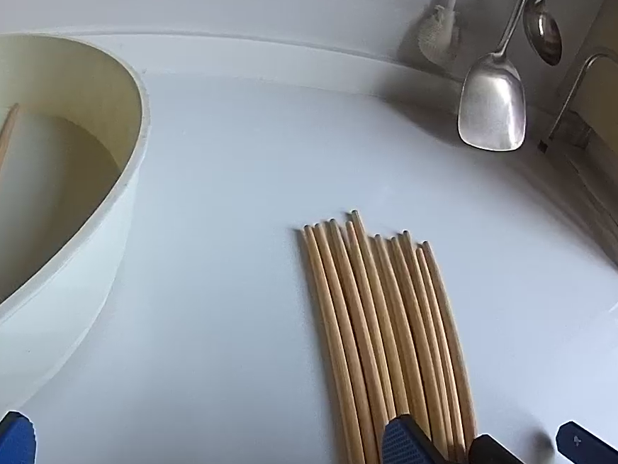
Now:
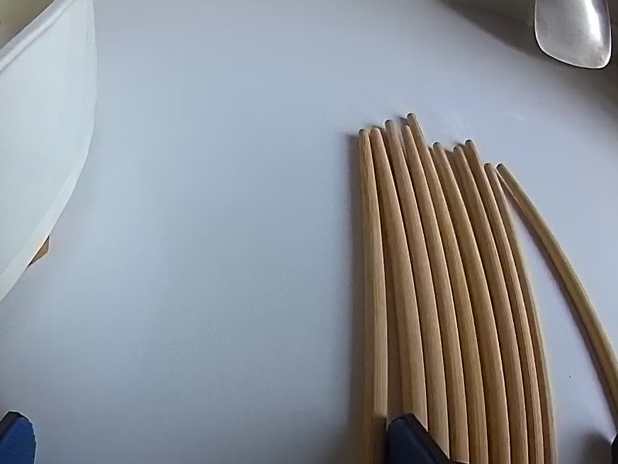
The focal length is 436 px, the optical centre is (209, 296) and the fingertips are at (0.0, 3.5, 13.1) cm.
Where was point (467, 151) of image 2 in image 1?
[402, 239]
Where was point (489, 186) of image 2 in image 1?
[417, 265]
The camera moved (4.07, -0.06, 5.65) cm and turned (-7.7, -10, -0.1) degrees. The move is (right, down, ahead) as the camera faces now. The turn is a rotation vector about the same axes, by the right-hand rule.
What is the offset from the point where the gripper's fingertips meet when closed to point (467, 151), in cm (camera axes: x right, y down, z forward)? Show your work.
In image 1: (402, 239)
Lens distortion: too large to triangulate
Depth by eye ≈ 16.9 cm
Right of the camera ≈ 12.0 cm
Down from the camera ≈ -6.7 cm
From the fingertips = (right, down, depth) − fingertips = (12.0, -6.7, 16.9) − (0.0, 3.5, 13.1) = (12.0, -10.2, 3.8) cm
Between the fingers? no
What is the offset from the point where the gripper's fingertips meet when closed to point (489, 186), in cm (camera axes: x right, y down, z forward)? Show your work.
In image 1: (417, 265)
Lens distortion: too large to triangulate
Depth by eye ≈ 15.5 cm
Right of the camera ≈ 12.0 cm
Down from the camera ≈ -4.7 cm
From the fingertips = (right, down, depth) − fingertips = (12.0, -4.7, 15.5) − (0.0, 3.5, 13.1) = (12.0, -8.2, 2.4) cm
Between the fingers? no
